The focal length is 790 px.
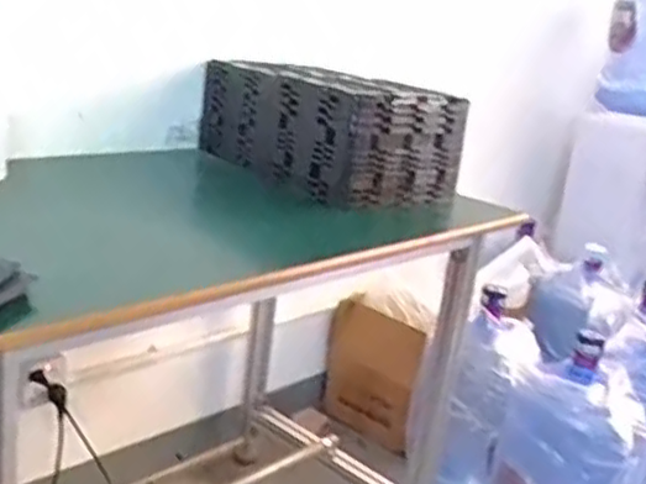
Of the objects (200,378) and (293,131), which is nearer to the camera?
(293,131)

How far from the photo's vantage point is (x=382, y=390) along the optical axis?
1.973m

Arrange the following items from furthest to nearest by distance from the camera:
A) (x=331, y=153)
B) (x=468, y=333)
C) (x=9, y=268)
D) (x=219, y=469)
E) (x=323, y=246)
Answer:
(x=219, y=469) → (x=468, y=333) → (x=323, y=246) → (x=331, y=153) → (x=9, y=268)

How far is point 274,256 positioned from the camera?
1.468 metres

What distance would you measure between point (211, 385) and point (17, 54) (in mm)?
816

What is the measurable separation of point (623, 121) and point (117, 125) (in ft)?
4.742

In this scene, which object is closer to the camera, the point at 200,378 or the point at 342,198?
the point at 342,198

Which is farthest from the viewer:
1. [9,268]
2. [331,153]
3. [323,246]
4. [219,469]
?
[219,469]

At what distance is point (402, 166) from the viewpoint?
126.5cm

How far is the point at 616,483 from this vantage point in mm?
1529

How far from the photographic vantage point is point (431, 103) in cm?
126.9

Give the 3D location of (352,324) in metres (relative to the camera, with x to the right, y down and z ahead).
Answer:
(0.074, 0.205, 1.984)

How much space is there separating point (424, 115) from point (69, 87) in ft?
1.997

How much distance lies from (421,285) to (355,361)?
296 millimetres

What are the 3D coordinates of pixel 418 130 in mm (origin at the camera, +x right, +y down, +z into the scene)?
(150, -176, 1253)

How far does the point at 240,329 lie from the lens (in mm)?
1745

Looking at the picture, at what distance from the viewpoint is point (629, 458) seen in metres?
1.490

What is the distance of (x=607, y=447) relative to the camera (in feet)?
4.855

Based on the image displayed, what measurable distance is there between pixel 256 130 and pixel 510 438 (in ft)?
2.786

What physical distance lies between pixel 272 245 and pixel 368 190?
0.272m

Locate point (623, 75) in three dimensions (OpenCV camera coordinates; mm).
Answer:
(769, -426, 2049)

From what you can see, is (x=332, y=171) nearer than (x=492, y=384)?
Yes

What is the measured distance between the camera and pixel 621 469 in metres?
1.506
